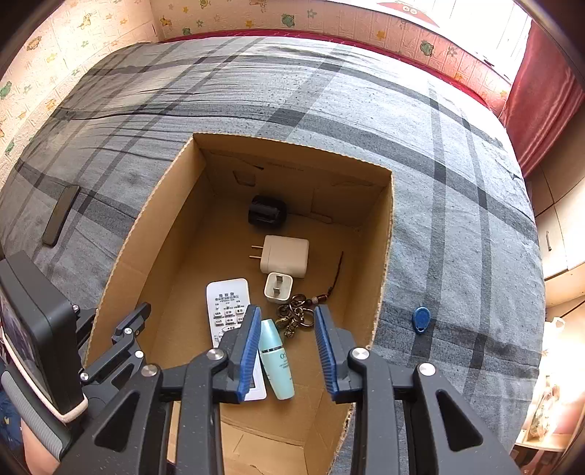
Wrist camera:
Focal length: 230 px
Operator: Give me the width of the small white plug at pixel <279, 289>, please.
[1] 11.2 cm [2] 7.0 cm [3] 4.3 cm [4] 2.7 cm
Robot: 4
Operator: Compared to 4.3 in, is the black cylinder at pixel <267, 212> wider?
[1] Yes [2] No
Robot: 2
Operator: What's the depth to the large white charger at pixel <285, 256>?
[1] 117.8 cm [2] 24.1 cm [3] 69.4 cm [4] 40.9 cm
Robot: 2
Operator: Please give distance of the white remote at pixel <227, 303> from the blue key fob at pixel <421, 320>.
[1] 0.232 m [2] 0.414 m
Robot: 1
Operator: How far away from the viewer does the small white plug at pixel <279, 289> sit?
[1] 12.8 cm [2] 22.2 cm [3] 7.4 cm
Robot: 2
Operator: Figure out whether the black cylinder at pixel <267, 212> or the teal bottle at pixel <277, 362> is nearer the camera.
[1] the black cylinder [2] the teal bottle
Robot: 2
